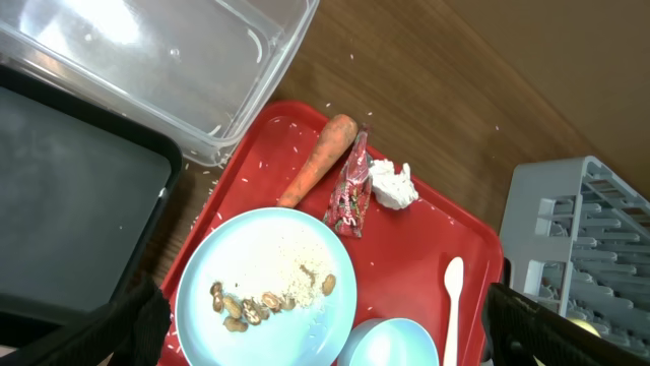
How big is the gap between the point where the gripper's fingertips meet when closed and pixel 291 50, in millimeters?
246

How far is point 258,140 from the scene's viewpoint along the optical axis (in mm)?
363

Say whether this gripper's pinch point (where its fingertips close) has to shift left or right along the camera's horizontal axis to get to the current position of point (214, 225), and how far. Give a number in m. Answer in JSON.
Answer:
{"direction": "left", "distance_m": 0.110}

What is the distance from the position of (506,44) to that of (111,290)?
65.3cm

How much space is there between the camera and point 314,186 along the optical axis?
38.3 centimetres

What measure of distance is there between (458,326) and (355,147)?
286 mm

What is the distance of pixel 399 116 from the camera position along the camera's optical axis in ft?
1.502

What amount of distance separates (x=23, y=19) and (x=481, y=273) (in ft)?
1.959

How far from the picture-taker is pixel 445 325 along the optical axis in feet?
1.438

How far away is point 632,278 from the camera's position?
0.572 m

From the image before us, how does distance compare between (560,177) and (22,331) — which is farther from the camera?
(560,177)

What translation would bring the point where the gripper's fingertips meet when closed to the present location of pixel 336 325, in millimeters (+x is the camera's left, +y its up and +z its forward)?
(-13, -122, 267)

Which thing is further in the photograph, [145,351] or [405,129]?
[405,129]

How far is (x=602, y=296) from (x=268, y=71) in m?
0.633

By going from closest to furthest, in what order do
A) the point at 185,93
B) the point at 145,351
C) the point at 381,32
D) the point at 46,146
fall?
the point at 145,351, the point at 46,146, the point at 185,93, the point at 381,32

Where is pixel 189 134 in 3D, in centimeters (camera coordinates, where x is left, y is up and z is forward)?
(13.4, 4.8, 32.3)

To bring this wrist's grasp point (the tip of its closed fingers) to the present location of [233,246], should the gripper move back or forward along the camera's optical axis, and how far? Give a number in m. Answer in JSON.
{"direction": "forward", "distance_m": 0.235}

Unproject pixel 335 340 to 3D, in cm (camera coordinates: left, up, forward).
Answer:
(-1.1, -16.9, 35.6)

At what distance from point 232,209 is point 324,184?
11.0 centimetres

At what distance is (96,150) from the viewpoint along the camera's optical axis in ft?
0.974

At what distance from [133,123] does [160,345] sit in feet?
0.816

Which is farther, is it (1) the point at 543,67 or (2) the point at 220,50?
(1) the point at 543,67

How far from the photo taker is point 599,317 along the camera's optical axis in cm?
57.9

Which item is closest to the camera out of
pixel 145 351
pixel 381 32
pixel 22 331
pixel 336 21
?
pixel 145 351

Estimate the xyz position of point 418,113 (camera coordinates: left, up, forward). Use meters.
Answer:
(-0.134, 0.102, 0.474)

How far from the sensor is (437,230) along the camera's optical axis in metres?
0.453

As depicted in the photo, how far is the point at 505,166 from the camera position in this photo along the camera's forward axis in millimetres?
538
